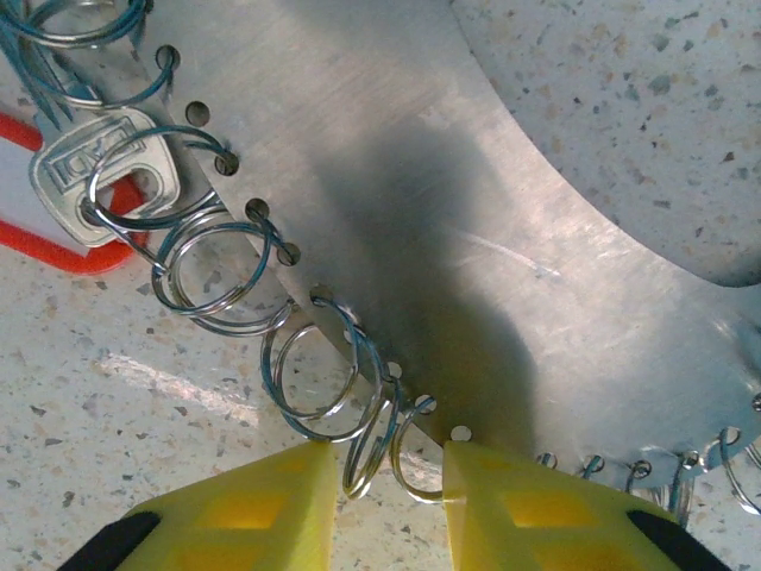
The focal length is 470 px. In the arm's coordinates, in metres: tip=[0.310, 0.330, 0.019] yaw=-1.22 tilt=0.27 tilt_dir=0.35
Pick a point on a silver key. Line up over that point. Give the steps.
Silver key: pixel (62, 165)
Where the gripper would land: (389, 451)
Error right in the image ≈ -0.059 m
Error up in the image ≈ 0.059 m
Image right, in the arm's axes = (cos(yaw), sin(yaw)) = (cos(-1.22), sin(-1.22)) = (0.344, -0.939)
Image up, in the arm's axes = (-sin(yaw), cos(yaw)) = (0.939, 0.344)
Move = error right · image right + error up · image up = -0.059 · (0.344, -0.939) + 0.059 · (0.939, 0.344) = (0.035, 0.076) m
Target = tip + move = (0.310, 0.330) + (0.035, 0.076) = (0.345, 0.406) m
Length of the move = √(0.035² + 0.076²) = 0.084 m
Already lined up (within 0.02 m)? 0.084 ≥ 0.02, so no
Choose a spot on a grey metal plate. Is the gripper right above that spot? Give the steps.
Grey metal plate: pixel (555, 338)
Where the gripper would land: (389, 451)
Error right in the image ≈ 0.035 m
Error up in the image ≈ 0.025 m
Image right, in the arm's axes = (cos(yaw), sin(yaw)) = (cos(-1.22), sin(-1.22)) = (0.344, -0.939)
Image up, in the arm's axes = (-sin(yaw), cos(yaw)) = (0.939, 0.344)
Move = error right · image right + error up · image up = 0.035 · (0.344, -0.939) + 0.025 · (0.939, 0.344) = (0.036, -0.024) m
Target = tip + move = (0.310, 0.330) + (0.036, -0.024) = (0.346, 0.306) m
Length of the move = √(0.036² + (-0.024)²) = 0.043 m
Lined up (within 0.02 m)? 0.043 ≥ 0.02, so no
